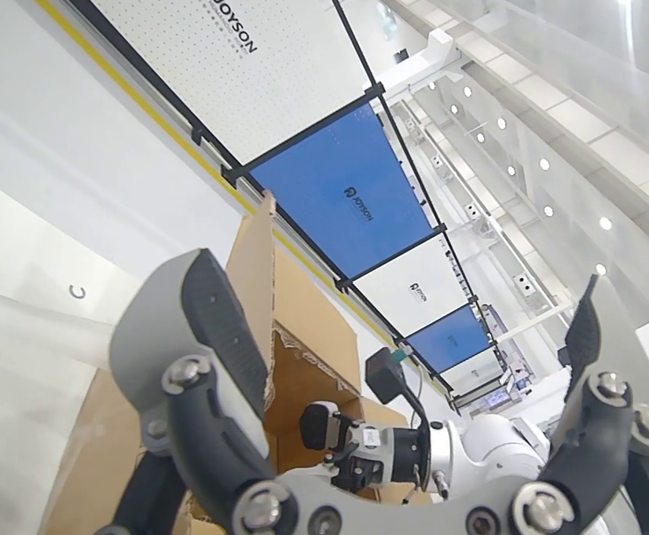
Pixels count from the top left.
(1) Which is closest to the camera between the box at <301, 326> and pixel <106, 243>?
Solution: box at <301, 326>
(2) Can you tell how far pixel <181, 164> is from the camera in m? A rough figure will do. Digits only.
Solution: 2.2
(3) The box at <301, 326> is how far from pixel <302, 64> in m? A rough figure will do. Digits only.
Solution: 2.1
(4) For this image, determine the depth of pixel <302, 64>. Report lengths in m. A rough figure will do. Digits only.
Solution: 2.2
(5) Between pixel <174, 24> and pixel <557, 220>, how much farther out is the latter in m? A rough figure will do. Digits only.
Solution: 4.7
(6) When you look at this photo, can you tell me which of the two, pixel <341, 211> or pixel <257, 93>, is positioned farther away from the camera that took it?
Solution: pixel <341, 211>
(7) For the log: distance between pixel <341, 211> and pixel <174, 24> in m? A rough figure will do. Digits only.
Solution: 1.5
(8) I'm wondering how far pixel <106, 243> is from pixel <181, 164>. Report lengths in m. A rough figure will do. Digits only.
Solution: 0.9
